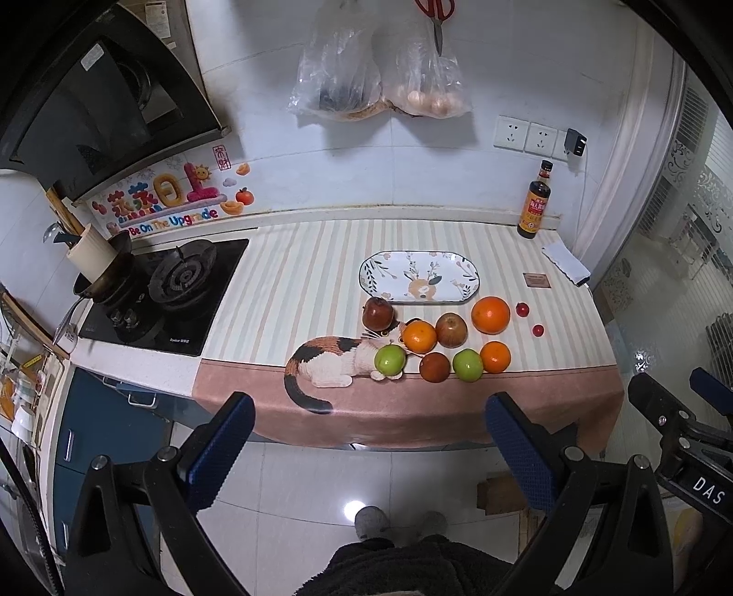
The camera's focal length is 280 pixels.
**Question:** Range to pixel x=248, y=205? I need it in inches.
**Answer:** Somewhere near 30.9 in.

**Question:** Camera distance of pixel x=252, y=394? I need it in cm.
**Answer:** It's roughly 51.4 cm from the lens.

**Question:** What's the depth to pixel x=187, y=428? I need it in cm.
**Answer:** 119.4 cm.

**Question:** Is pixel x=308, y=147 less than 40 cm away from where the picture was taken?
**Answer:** nope

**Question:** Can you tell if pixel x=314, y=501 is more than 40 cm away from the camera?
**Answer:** yep

